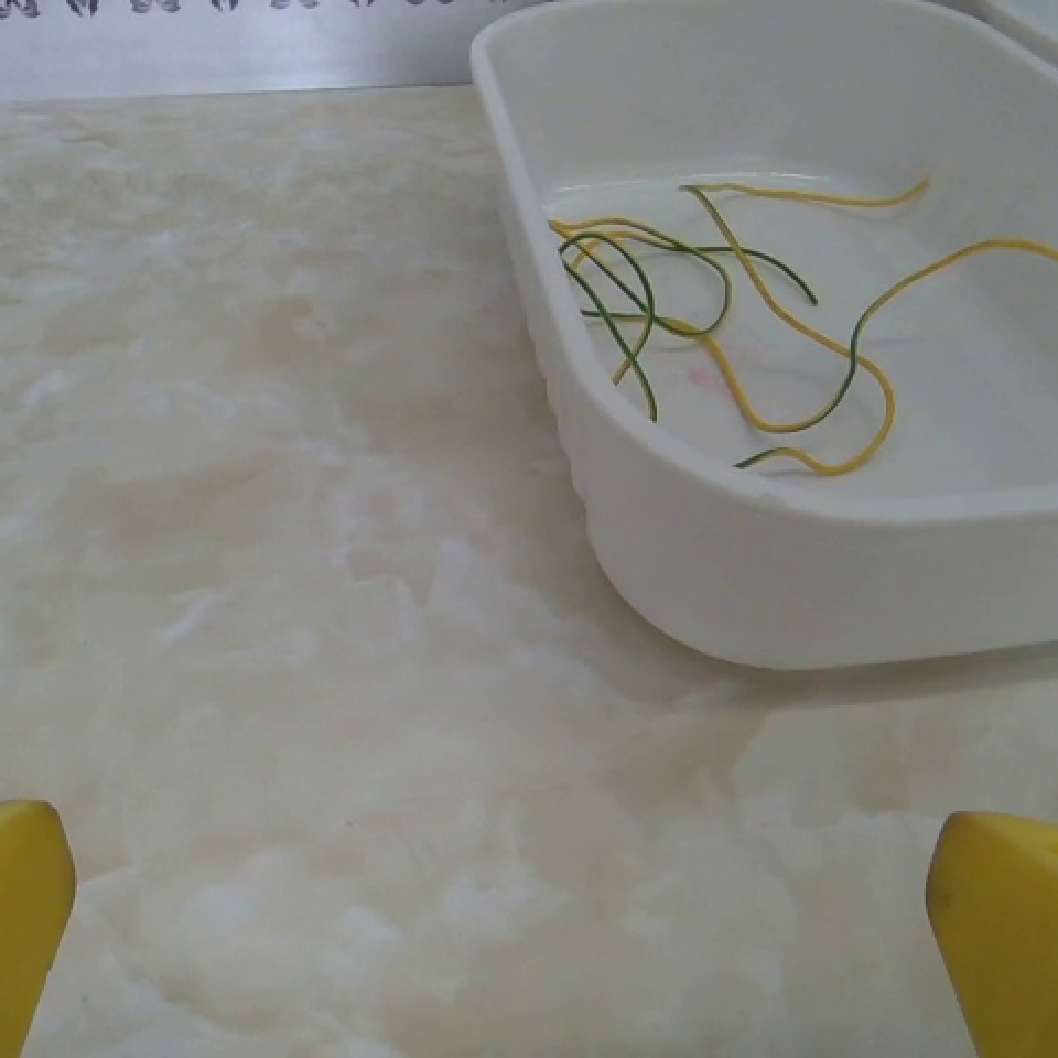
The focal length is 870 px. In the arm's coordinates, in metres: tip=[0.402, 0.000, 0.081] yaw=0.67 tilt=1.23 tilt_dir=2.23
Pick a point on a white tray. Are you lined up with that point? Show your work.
White tray: at (1032, 508)
Where the gripper would land if lowered straight down: (489, 1030)
Error right in the picture ~ 0.081 m
Error up in the picture ~ 0.054 m
Picture right, in the arm's axes = (cos(yaw), sin(yaw)) = (cos(0.67), sin(0.67)) = (0.784, 0.621)
Picture up, in the arm's axes = (-sin(yaw), cos(yaw)) = (-0.621, 0.784)
Move = error right * picture right + error up * picture up = 0.081 * (0.784, 0.621) + 0.054 * (-0.621, 0.784) = (0.030, 0.093) m
Goal = tip + move = (0.402, 0.000) + (0.030, 0.093) = (0.432, 0.093) m
Length of the move = sqrt(0.030**2 + 0.093**2) = 0.098 m
Lined up (within 0.02 m)? 0.098 >= 0.02, so no
